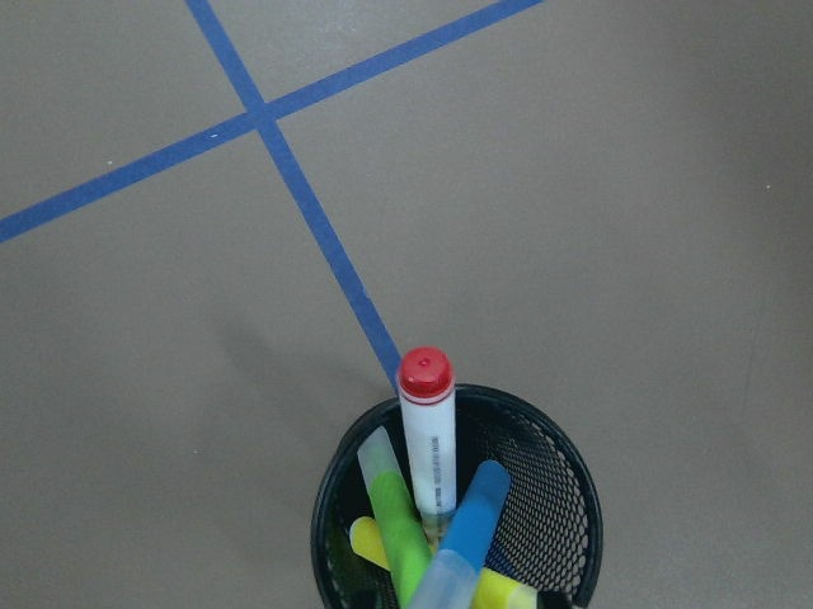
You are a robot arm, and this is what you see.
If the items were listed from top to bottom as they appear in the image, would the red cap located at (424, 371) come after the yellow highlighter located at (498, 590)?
no
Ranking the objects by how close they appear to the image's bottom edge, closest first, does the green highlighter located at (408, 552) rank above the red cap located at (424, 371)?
yes
